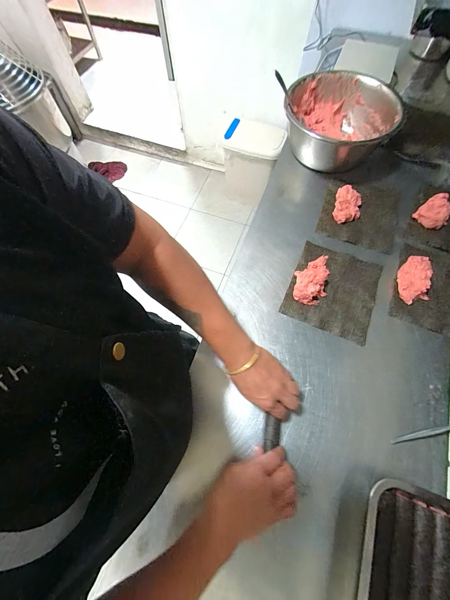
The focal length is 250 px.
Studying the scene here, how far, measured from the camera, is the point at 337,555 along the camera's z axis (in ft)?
1.22

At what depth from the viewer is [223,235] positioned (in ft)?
5.41

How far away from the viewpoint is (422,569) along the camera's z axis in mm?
354

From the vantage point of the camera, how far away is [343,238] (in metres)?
0.60

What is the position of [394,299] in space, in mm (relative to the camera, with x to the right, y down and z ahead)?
(368, -2, 540)

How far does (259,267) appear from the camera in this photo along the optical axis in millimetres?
584

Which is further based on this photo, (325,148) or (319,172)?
(319,172)

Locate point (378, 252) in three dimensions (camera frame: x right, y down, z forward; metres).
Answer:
(0.360, -0.112, 0.584)

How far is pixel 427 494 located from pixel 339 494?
123 millimetres

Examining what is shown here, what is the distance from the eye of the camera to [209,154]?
1.70m

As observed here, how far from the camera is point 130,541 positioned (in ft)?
1.28

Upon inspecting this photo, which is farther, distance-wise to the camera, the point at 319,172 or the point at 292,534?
the point at 319,172

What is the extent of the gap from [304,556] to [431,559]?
178 millimetres

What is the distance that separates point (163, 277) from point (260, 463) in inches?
12.38

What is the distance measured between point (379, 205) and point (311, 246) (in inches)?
8.89

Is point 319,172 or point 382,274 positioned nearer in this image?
point 382,274

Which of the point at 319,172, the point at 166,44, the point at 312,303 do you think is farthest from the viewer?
the point at 166,44

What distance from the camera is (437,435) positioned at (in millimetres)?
437

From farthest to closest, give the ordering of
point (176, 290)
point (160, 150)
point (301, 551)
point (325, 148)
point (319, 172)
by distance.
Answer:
point (160, 150) > point (319, 172) > point (325, 148) > point (301, 551) > point (176, 290)

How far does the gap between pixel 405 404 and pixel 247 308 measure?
0.34 meters

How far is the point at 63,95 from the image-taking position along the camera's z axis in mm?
1706

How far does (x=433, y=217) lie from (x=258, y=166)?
948 millimetres

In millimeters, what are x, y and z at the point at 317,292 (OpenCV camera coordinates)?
(194, -15, 523)
